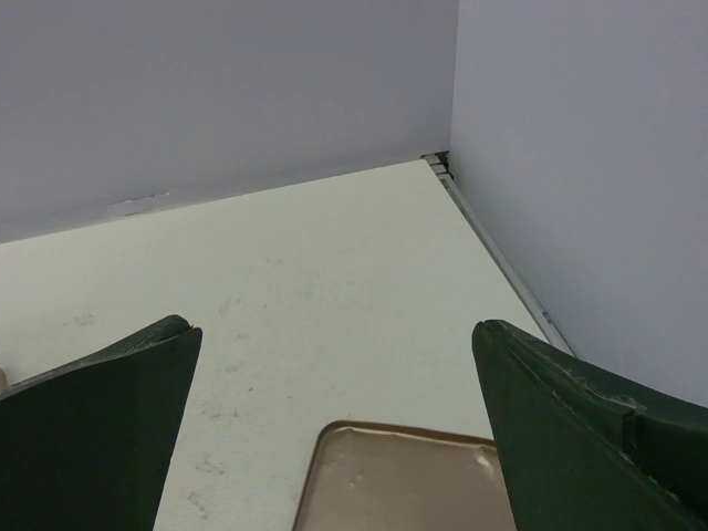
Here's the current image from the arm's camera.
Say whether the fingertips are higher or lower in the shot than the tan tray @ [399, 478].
In the shot, the fingertips appear higher than the tan tray @ [399, 478].
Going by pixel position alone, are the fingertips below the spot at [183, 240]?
Yes.
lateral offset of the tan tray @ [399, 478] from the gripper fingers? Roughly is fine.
That's 2 inches right.
